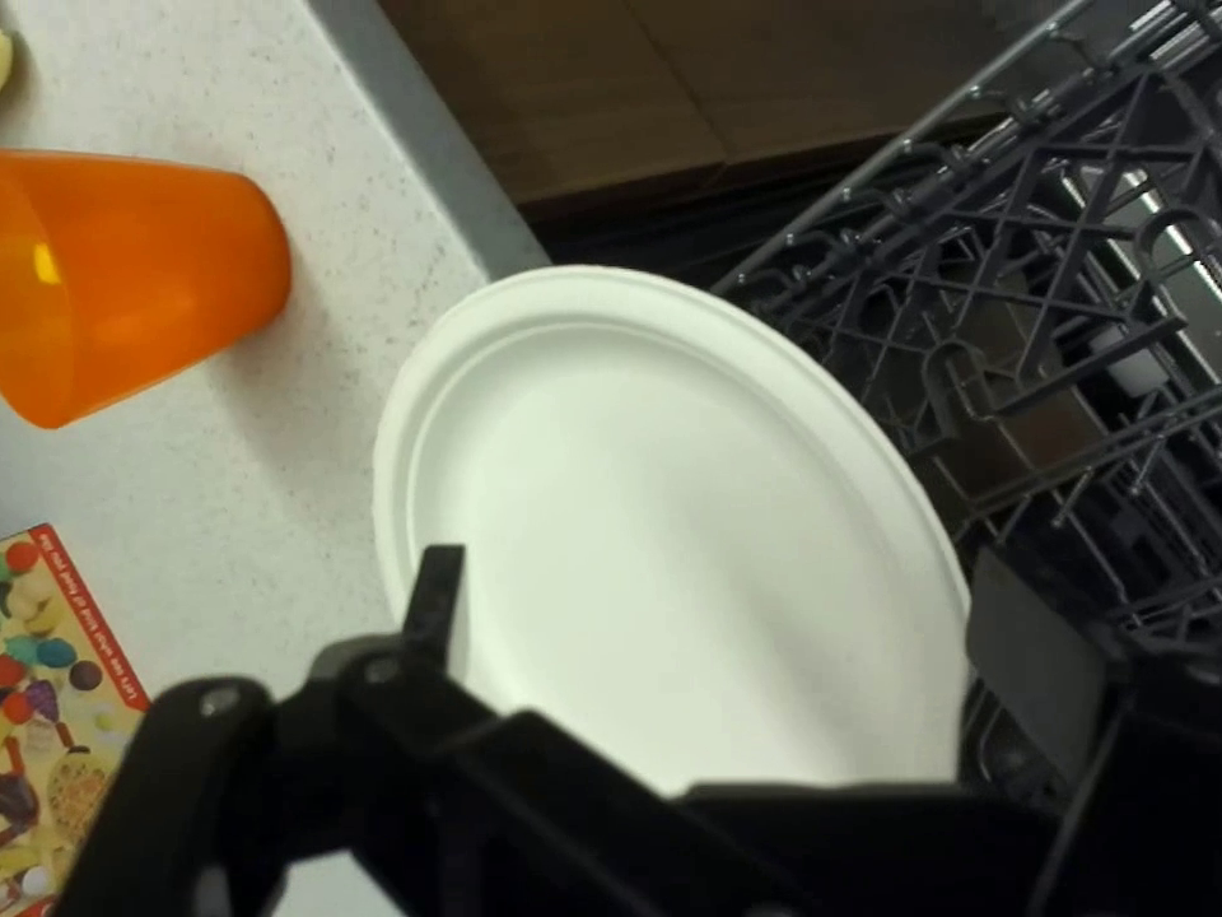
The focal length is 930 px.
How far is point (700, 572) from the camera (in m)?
0.233
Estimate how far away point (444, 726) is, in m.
0.101
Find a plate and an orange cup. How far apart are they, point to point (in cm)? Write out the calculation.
Plate: pixel (716, 600), depth: about 23.2 cm
Orange cup: pixel (116, 256), depth: about 24.9 cm
Difference in the image plane: about 18.0 cm
Depth difference = 24.9 - 23.2 = 1.7 cm
Total distance = sqrt(difference in the image plane^2 + depth difference^2) = sqrt(18.0^2 + 1.7^2) = 18.1 cm
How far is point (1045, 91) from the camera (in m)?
0.311
